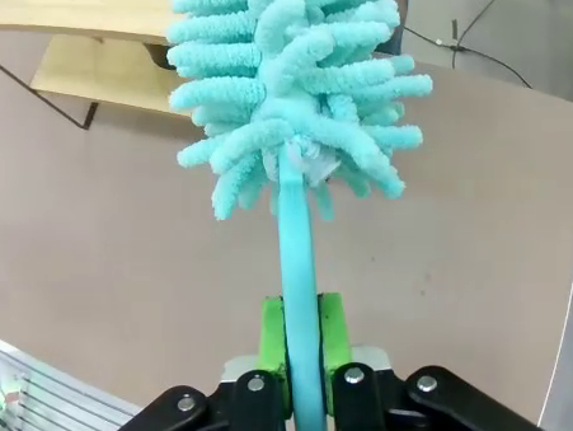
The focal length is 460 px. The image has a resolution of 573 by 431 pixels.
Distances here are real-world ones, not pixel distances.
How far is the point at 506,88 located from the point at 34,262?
819 mm

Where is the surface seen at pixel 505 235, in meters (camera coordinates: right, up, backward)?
(0.292, -0.030, -0.574)

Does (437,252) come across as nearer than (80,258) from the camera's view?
Yes

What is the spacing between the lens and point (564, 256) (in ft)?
1.803

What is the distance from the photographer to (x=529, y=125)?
582 millimetres

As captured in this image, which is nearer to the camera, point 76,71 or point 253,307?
point 76,71

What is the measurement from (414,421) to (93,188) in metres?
0.734

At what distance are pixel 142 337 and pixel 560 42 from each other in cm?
172.5

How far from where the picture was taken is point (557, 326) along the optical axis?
0.540 m

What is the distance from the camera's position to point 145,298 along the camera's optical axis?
0.683 meters

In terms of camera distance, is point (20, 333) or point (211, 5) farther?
point (20, 333)

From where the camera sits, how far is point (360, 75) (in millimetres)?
119

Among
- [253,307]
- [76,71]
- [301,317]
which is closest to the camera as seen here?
[301,317]

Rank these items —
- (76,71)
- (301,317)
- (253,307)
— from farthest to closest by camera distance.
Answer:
(253,307), (76,71), (301,317)

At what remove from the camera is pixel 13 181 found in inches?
29.72

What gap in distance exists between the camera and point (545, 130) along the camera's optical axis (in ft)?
1.885

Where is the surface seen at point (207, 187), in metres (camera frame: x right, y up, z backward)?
(-0.117, 0.041, -0.682)

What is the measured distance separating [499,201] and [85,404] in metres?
0.753

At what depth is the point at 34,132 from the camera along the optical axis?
772mm

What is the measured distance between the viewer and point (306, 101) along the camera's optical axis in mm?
120

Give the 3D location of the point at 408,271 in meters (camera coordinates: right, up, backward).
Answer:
(0.162, -0.075, -0.600)

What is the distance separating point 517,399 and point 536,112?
399 millimetres

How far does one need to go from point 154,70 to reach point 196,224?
0.797ft
